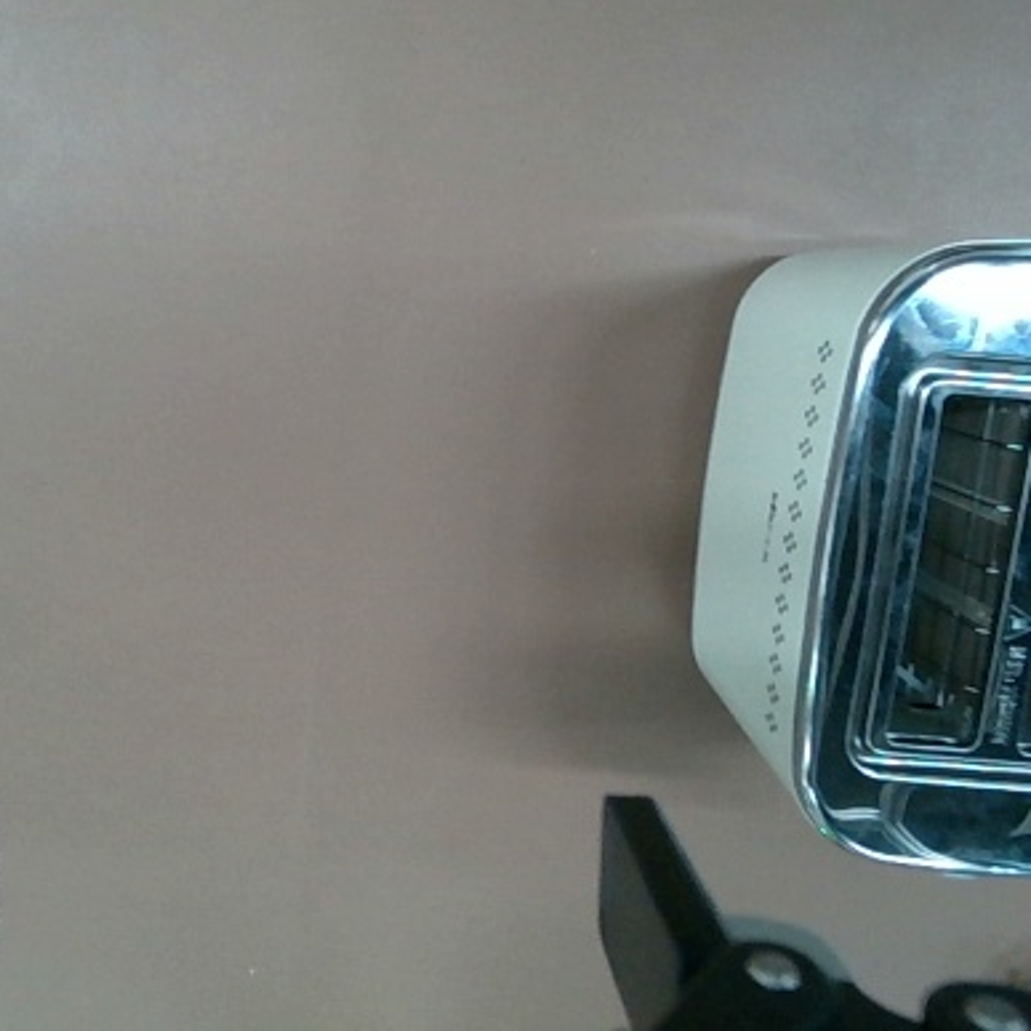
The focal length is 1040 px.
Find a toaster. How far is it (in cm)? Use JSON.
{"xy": [957, 576], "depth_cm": 42.1}
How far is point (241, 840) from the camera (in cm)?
60.8
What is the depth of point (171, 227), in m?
0.554
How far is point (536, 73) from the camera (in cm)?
53.7
